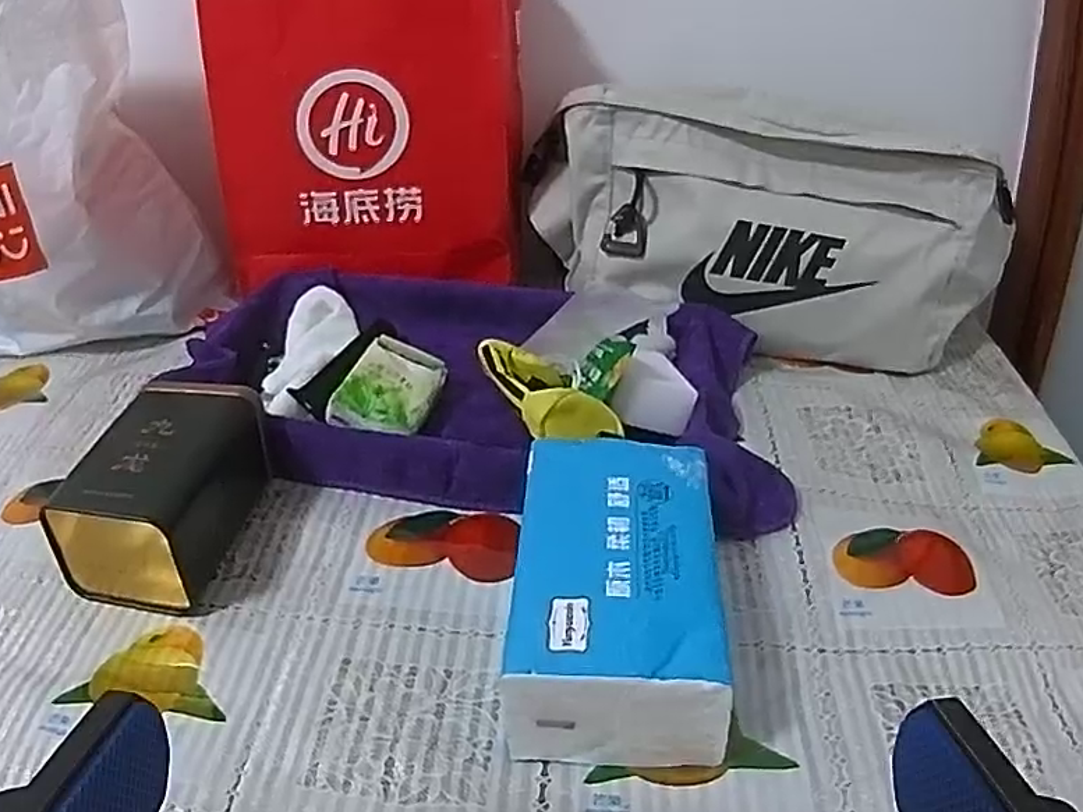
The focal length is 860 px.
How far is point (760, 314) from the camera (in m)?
0.595
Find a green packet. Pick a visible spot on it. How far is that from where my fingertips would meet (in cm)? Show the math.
Where the fingertips would meet: pixel (540, 691), depth: about 12.9 cm
Green packet: pixel (393, 383), depth: about 51.8 cm
Forward = object depth - fingertip depth = 51.8 - 12.9 = 38.9 cm
Right of the fingertips: about -8.6 cm
Down from the fingertips: about -8.0 cm
Total distance = sqrt(forward^2 + right^2 + down^2) = sqrt(38.9^2 + (-8.6)^2 + (-8.0)^2) = 40.6 cm
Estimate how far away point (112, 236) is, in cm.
56.6
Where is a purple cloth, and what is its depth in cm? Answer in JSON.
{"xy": [471, 458], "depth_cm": 45.7}
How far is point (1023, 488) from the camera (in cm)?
48.8
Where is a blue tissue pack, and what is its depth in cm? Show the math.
Pixel: (619, 653)
Edge pixels: (512, 603), (721, 603)
Size in the image = 721 - 512 = 209 px
Physical size: about 8.3 cm
Distance = focal length * physical size / size in the image = 860 * 8.3 / 209 = 34.2 cm
